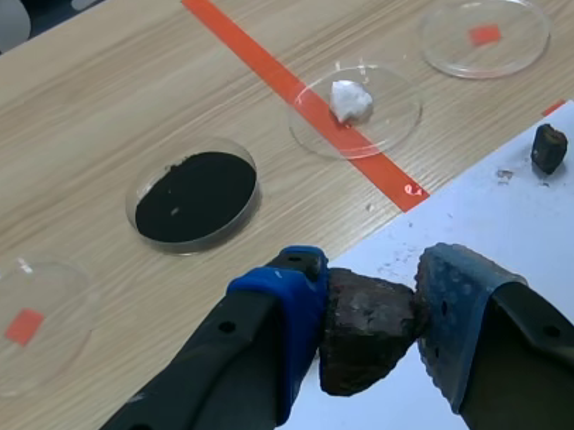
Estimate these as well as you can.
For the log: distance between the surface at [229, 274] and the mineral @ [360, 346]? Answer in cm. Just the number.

21.4

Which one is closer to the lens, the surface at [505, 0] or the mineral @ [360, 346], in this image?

mineral @ [360, 346]

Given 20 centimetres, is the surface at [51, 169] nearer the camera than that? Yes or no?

no

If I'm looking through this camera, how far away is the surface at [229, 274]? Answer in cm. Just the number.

32.9

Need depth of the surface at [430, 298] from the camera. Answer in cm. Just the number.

12.1

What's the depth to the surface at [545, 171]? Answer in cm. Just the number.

31.8

